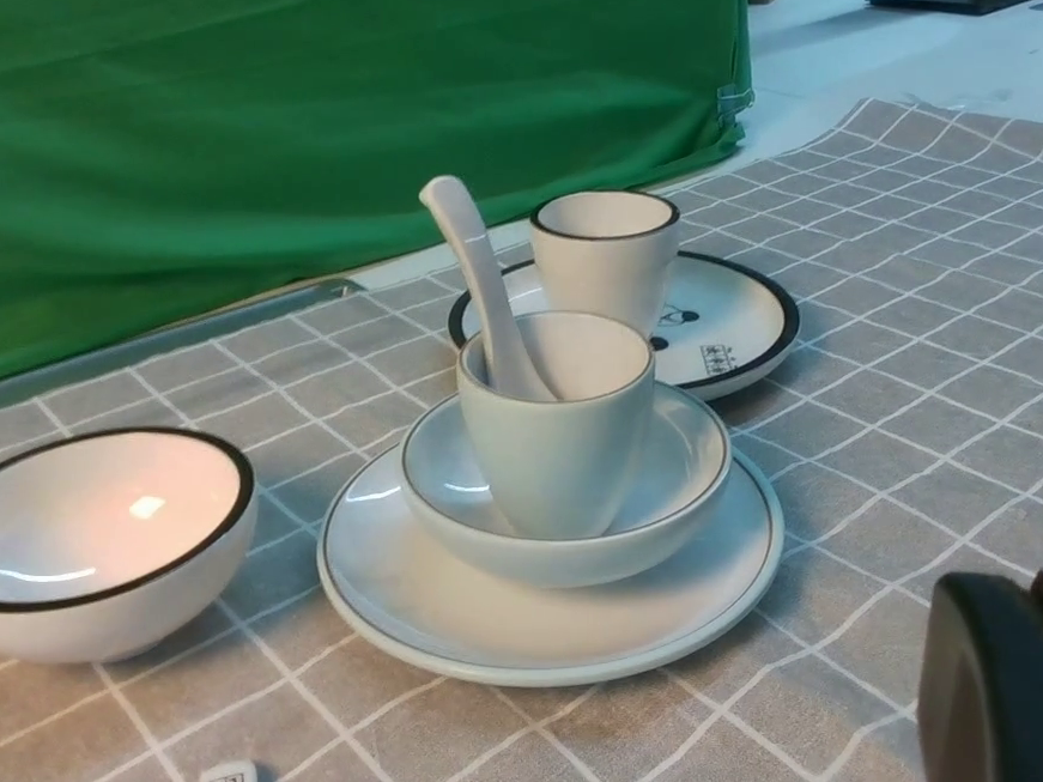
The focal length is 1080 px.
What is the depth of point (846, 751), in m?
0.342
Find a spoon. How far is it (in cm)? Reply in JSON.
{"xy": [448, 199], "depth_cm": 35.5}
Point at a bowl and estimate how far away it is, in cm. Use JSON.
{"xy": [80, 549], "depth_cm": 40.4}
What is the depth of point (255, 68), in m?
0.631
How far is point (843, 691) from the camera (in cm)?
36.3
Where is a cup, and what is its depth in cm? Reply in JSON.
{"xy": [559, 447], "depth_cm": 38.0}
